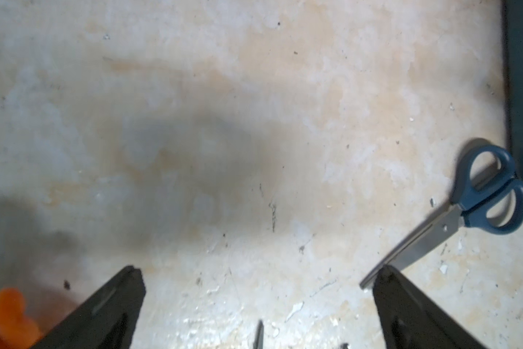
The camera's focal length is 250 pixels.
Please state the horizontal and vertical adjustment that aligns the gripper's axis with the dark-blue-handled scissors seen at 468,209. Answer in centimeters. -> It's 15.8 cm right and 4.3 cm down.
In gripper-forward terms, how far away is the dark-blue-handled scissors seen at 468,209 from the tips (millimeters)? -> I'd say 84 mm.
